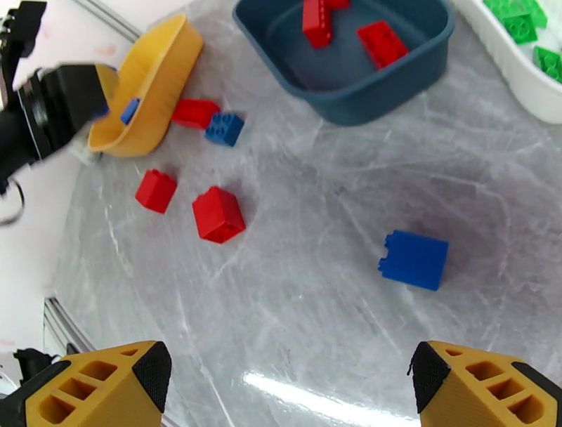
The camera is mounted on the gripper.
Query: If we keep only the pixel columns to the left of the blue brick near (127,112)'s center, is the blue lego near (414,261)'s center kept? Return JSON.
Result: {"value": "no"}
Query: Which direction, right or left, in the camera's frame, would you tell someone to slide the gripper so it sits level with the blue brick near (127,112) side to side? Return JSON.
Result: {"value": "left"}
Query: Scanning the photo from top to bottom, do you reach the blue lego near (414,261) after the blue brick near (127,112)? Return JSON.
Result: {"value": "yes"}
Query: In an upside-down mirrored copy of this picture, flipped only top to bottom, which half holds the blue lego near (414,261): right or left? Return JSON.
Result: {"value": "right"}
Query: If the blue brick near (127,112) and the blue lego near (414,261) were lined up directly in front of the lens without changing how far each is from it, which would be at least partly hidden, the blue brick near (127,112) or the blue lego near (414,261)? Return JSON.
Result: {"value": "the blue brick"}
